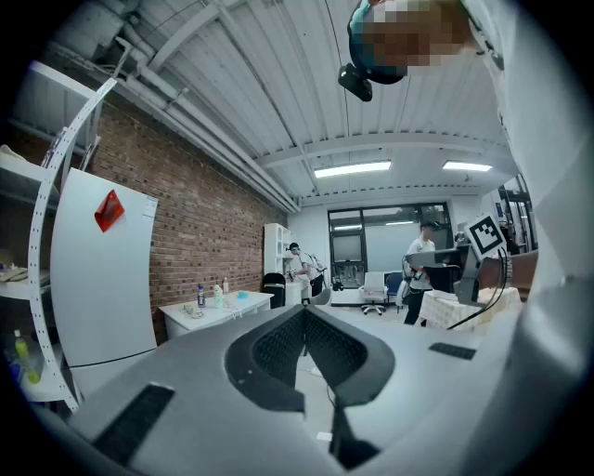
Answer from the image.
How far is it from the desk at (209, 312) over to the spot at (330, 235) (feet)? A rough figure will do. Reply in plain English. Between the desk at (209, 312) and the spot at (330, 235), the distance is 11 ft.
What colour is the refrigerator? The refrigerator is white.
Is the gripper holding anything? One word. No
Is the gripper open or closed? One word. Closed
